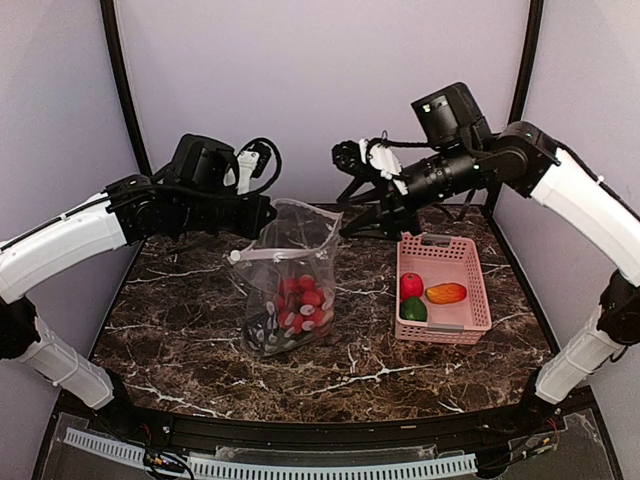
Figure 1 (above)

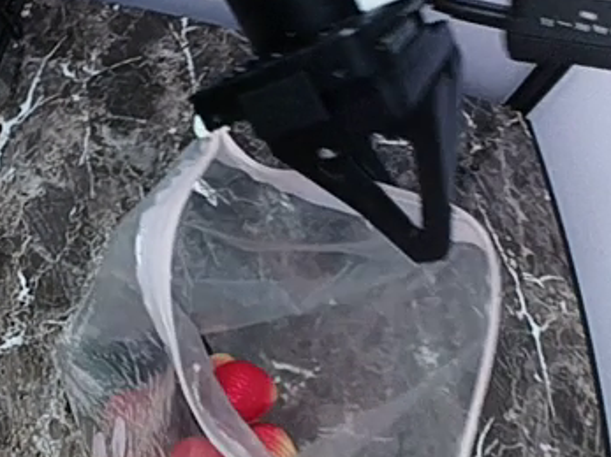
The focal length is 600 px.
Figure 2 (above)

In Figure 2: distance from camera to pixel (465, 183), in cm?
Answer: Depth: 72.7 cm.
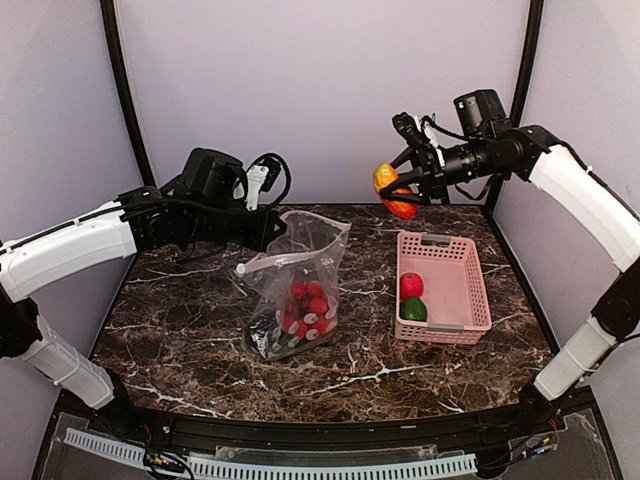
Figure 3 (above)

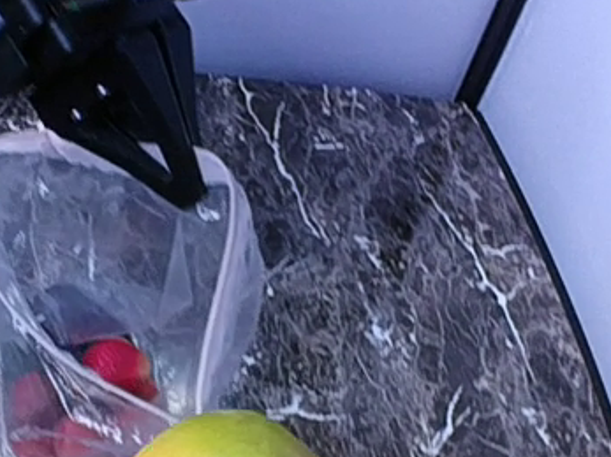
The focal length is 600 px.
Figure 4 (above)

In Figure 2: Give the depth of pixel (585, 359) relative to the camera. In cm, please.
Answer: Its depth is about 66.0 cm.
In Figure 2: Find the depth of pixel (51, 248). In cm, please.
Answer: Maybe 47.9 cm.
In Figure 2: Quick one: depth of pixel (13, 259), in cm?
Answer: Close to 46.0 cm.
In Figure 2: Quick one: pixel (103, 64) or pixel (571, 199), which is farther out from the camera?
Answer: Probably pixel (571, 199).
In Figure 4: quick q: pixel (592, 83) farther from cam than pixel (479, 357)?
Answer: Yep.
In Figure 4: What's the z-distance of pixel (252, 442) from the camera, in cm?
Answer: It's about 8.0 cm away.
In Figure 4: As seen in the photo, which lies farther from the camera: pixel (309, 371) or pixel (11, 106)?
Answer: Pixel (11, 106) is more distant.
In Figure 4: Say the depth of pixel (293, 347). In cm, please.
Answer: It's about 53.6 cm away.
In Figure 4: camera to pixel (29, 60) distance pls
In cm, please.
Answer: It's about 20.1 cm away.
